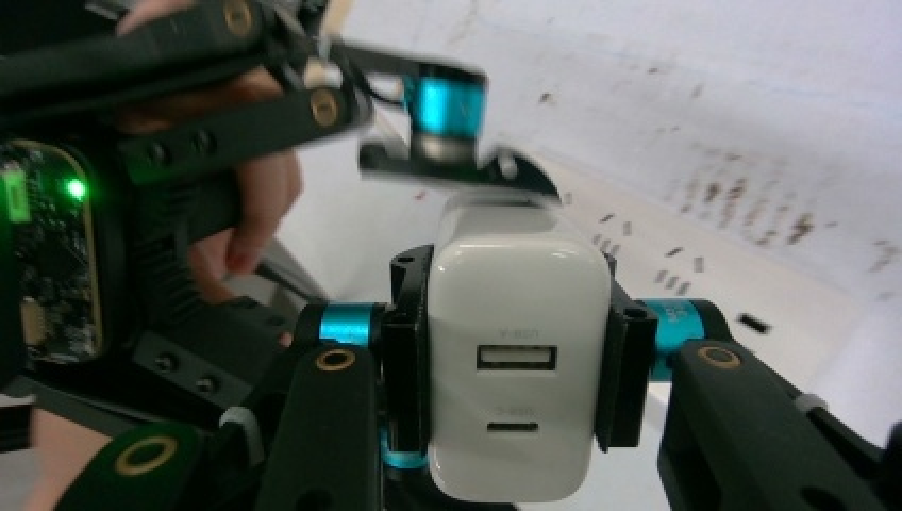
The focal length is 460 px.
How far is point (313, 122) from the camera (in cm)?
10.3
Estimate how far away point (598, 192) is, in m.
0.270
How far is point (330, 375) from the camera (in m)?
0.067
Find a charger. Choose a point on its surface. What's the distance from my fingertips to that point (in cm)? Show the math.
Where the fingertips would meet: at (486, 282), depth ≈ 11.2 cm
Charger: at (518, 299), depth ≈ 7.8 cm
Ahead = object depth − fingertip depth = 7.8 − 11.2 = -3.4 cm
Right of the fingertips ≈ 0.3 cm
Down from the fingertips ≈ 0.1 cm
Distance = √(ahead² + right² + down²) = √((-3.4)² + 0.3² + 0.1²) = 3.4 cm
